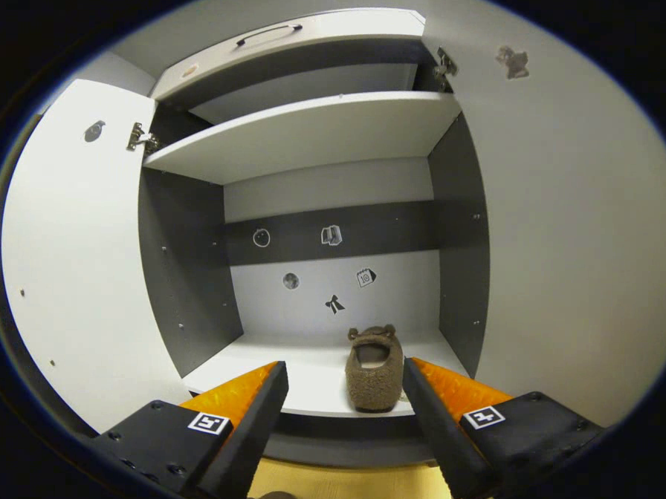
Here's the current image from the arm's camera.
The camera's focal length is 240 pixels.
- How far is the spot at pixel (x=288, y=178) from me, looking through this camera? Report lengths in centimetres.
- It's 53.2 cm away.
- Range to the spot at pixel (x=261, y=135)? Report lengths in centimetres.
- 30.7 cm.
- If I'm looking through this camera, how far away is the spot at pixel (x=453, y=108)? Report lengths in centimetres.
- The spot at pixel (x=453, y=108) sits about 23.7 cm away.
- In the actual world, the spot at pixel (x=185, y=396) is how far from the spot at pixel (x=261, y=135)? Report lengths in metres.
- That's roughly 0.515 m.
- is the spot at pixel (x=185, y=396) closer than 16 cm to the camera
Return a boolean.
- false
